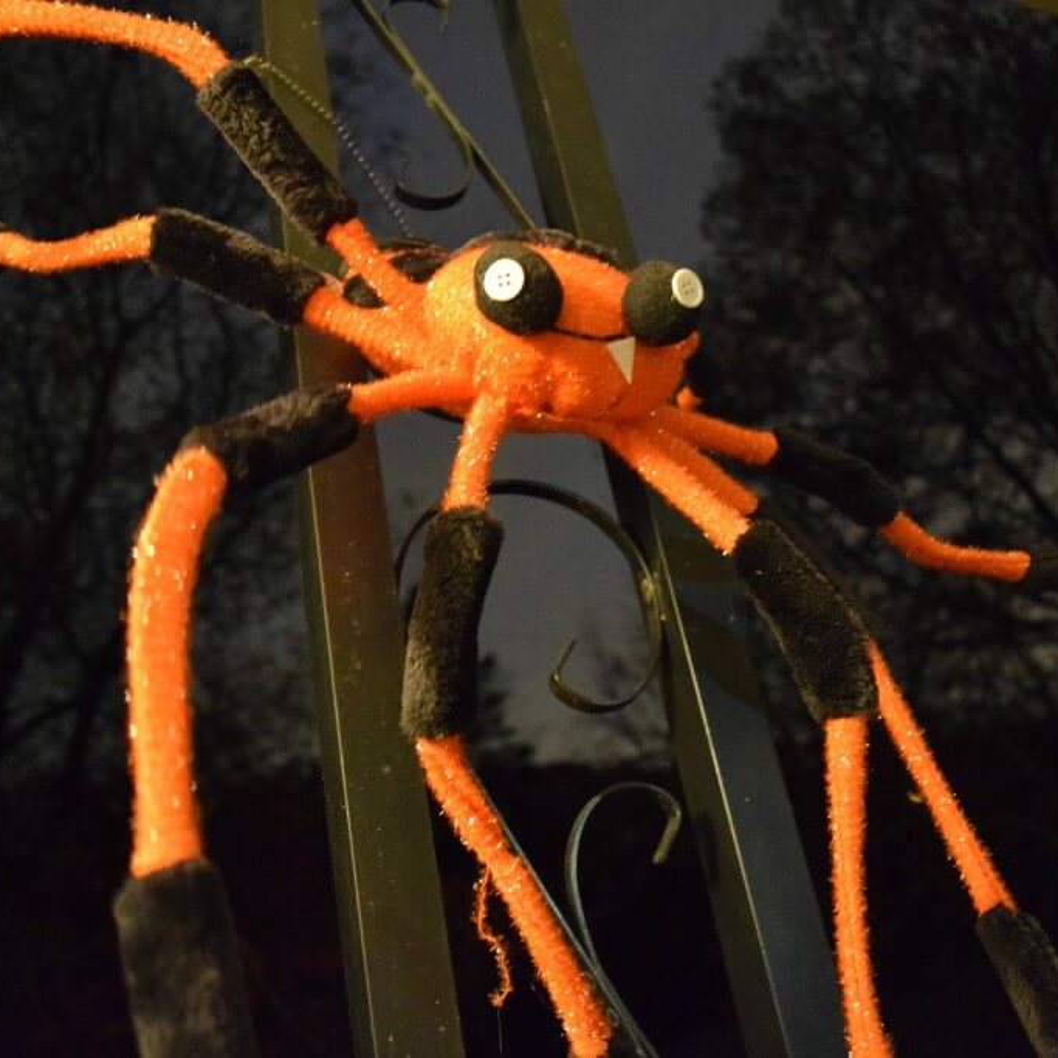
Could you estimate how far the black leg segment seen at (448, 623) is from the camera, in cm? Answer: 68 centimeters
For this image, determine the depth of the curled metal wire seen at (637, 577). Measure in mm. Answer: 880 millimeters
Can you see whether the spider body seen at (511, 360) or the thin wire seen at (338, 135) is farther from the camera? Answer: the thin wire
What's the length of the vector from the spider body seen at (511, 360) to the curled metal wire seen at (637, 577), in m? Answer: 0.18 meters
